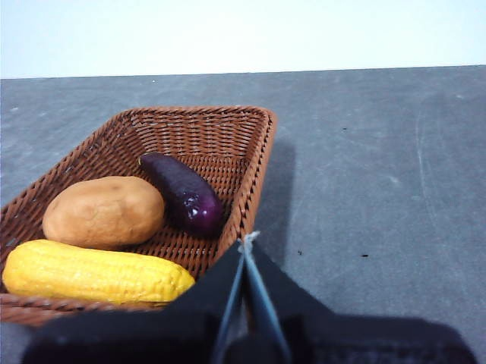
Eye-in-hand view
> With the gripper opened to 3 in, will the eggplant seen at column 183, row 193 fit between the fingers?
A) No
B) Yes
B) Yes
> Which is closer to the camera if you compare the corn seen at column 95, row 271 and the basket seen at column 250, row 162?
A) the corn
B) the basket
A) the corn
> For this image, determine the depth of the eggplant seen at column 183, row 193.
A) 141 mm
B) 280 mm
B) 280 mm
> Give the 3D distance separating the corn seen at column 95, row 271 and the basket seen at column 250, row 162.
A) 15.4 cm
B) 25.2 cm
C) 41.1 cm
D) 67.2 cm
A) 15.4 cm
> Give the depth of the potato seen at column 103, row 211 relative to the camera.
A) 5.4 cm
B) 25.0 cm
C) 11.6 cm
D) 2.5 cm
B) 25.0 cm
